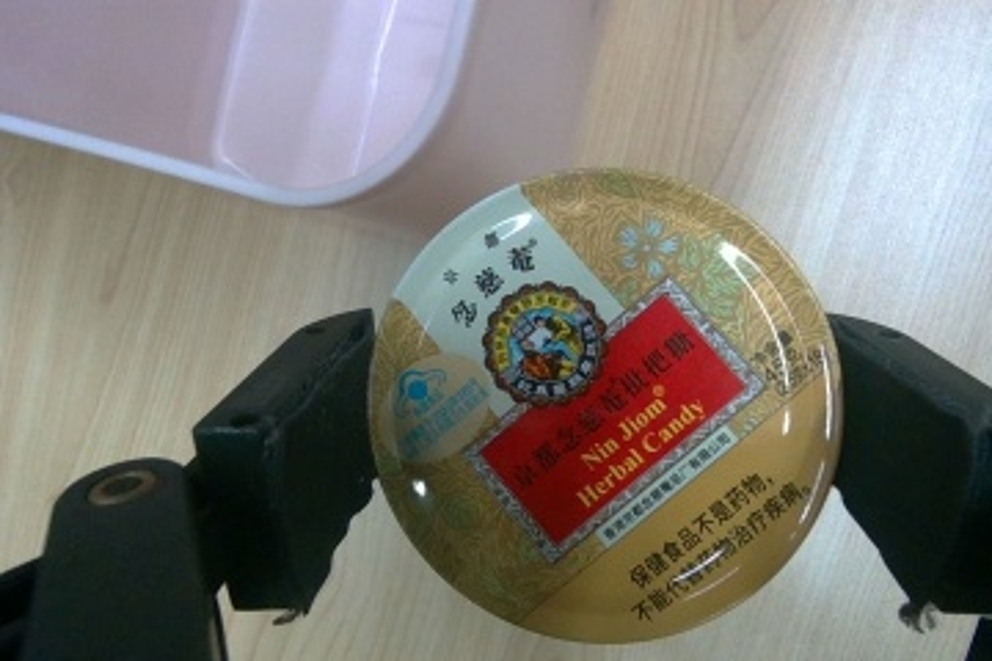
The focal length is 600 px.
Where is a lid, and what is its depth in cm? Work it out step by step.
Location: (607, 400)
Edges: (373, 406), (839, 406)
Size in the image = 839 - 373 = 466 px
Physical size ≈ 6.6 cm
Depth = focal length × physical size / size in the image = 600 × 6.6 / 466 = 8.5 cm
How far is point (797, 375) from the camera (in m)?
0.081
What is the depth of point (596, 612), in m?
0.085
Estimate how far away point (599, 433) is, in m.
0.083
